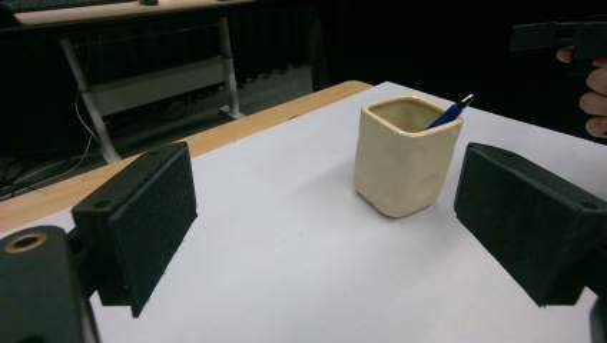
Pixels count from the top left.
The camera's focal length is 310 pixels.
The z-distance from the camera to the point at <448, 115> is 0.3m.
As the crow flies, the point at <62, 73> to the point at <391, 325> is 1.8m.
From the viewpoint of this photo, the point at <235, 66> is 2.4m away.
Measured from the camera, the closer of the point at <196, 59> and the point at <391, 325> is the point at <391, 325>.
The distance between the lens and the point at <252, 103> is 2.2m.
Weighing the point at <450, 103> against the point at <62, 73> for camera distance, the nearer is the point at <450, 103>.
